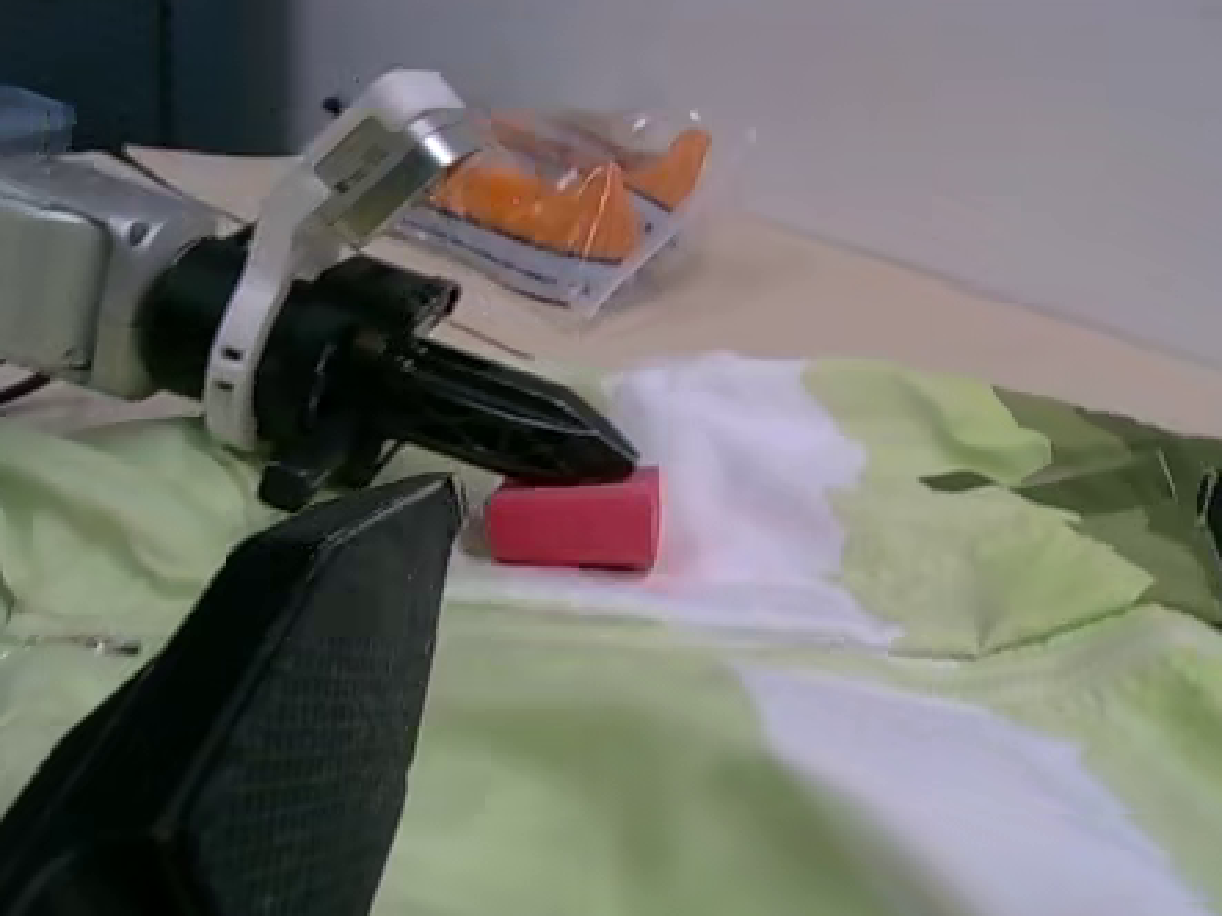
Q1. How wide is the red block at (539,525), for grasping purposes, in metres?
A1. 0.02

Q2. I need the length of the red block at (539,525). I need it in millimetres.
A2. 51

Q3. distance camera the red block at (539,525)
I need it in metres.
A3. 0.32

